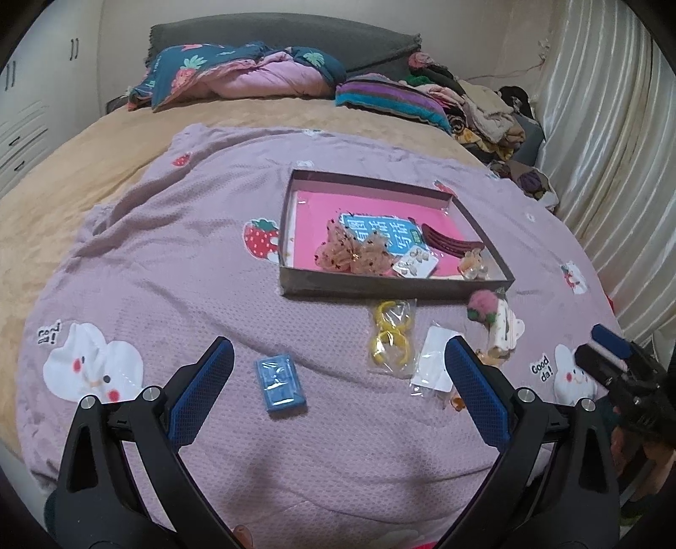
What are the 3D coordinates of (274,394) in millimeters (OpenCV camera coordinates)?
(-47, 93, 173)

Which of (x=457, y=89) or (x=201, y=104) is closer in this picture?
(x=201, y=104)

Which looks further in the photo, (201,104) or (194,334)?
(201,104)

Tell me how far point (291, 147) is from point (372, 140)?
266 millimetres

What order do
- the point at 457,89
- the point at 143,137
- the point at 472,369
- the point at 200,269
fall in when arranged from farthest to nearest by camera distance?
the point at 457,89 → the point at 143,137 → the point at 200,269 → the point at 472,369

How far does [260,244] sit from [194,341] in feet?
0.48

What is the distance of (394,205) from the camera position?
1.435ft

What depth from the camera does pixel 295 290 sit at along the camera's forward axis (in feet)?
0.86

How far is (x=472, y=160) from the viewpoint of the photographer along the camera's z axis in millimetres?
843

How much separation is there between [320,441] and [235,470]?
2.84 inches

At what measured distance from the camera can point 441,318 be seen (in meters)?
0.28

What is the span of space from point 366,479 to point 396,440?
4.3 cm

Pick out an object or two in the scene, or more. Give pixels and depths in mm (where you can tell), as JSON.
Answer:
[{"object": "headboard", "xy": [278, 38]}, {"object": "tray", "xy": [392, 291], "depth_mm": 271}]

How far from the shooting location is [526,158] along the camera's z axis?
1.46 metres

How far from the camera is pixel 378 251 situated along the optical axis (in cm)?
30.1

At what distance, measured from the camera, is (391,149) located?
0.64 m

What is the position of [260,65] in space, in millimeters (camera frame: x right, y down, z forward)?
(-374, -997, 946)

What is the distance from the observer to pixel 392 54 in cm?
147.5
